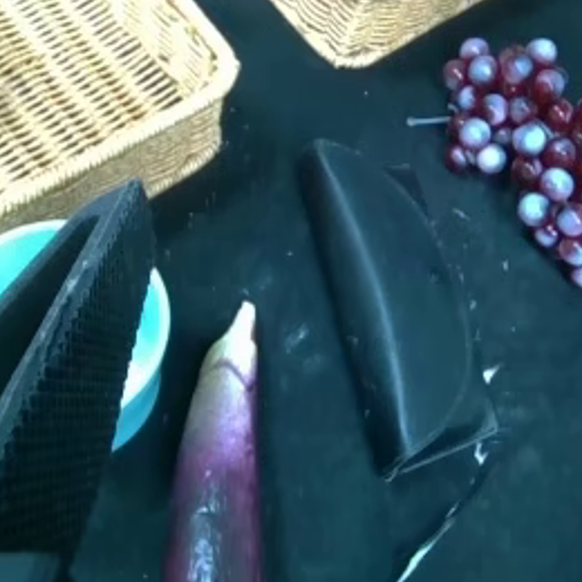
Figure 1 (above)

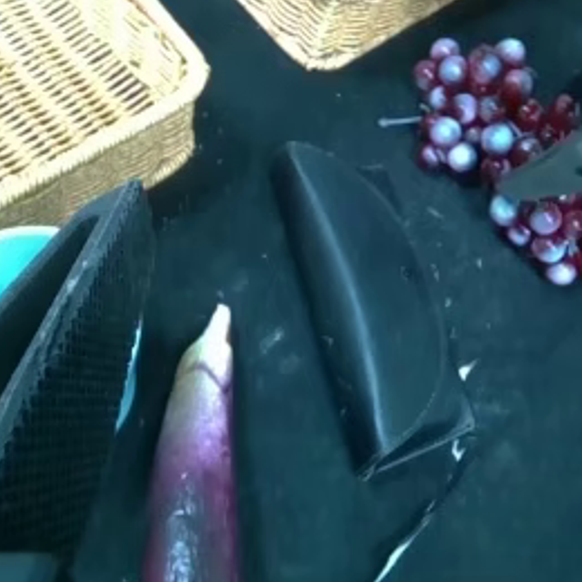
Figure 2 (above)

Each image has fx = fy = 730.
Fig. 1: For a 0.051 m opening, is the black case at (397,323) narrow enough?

No.

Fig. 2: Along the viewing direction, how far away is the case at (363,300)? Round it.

Approximately 0.36 m.

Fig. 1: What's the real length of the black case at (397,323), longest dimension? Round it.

Approximately 0.17 m.

